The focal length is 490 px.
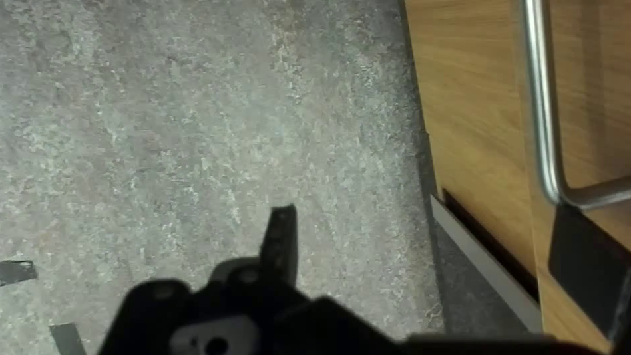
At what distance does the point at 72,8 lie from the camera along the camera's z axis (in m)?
0.827

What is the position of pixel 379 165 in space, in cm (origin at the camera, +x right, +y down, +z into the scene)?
(12.6, -2.3, 96.0)

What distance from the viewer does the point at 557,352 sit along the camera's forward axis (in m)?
0.092

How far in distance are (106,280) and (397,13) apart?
76.2 cm

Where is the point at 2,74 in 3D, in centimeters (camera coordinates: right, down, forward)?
(-53.8, -17.7, 85.1)

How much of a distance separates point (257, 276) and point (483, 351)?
2.06 inches

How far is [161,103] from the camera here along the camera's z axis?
2.913 ft

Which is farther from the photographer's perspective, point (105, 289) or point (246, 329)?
point (105, 289)

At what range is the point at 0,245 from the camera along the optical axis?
0.946m

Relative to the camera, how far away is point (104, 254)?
968 millimetres

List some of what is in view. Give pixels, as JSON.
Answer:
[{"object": "silver bar handle", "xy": [540, 57]}]

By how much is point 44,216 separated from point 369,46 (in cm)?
68.7

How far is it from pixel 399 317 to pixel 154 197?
1.881 ft

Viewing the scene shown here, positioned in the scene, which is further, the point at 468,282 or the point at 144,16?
the point at 468,282

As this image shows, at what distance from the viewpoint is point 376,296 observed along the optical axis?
104.8 cm

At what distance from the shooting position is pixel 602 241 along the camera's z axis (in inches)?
5.17

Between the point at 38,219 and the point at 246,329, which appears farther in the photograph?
the point at 38,219

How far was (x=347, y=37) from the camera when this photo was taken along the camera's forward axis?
88.0cm
